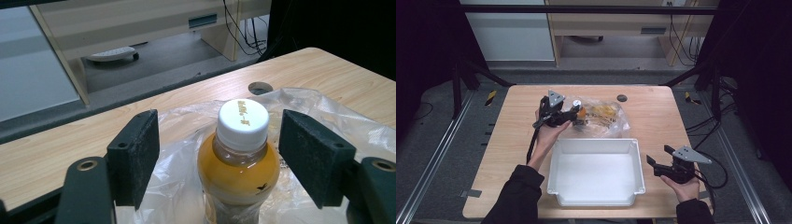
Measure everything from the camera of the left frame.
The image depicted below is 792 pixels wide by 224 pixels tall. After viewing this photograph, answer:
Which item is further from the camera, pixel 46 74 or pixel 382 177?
pixel 46 74

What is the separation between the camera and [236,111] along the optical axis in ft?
0.387

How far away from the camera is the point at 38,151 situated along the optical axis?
31.3 cm

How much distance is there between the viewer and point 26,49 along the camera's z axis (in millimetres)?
1018

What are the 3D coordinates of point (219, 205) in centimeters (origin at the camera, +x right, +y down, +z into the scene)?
(1.5, 6.8, 14.6)

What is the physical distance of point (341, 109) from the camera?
0.241m

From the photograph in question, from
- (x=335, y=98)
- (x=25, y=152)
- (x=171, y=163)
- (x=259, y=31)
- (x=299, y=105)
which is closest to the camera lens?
(x=171, y=163)

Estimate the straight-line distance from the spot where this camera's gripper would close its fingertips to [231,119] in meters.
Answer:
0.010

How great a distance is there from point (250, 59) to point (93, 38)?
116.6 cm

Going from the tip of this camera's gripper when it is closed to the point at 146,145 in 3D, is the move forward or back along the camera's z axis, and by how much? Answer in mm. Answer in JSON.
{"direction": "back", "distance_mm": 30}

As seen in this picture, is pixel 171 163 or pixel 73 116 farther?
pixel 73 116

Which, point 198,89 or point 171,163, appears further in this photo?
point 198,89

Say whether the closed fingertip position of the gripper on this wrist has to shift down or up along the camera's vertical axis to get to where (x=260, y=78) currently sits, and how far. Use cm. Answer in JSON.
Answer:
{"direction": "up", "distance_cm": 8.2}

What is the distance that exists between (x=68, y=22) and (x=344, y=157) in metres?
1.314

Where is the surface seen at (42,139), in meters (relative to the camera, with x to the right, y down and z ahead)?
(-0.257, 0.045, 0.332)

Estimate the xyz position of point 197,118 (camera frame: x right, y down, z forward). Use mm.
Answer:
(-1, 7, 254)

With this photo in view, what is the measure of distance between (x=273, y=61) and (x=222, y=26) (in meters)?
1.274

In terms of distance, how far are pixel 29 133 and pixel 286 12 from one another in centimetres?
169.1

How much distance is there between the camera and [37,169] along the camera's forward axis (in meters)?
0.289

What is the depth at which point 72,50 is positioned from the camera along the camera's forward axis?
1138 millimetres

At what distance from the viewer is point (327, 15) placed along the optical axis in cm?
121.6

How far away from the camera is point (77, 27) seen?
3.546 feet

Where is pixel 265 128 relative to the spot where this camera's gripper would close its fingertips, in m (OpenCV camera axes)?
(0.028, 0.002, -0.001)

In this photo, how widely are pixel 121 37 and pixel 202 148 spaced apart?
1.259 m

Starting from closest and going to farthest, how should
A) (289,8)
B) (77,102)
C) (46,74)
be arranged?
1. (46,74)
2. (289,8)
3. (77,102)

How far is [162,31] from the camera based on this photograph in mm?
1297

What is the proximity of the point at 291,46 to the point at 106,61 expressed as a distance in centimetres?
150.0
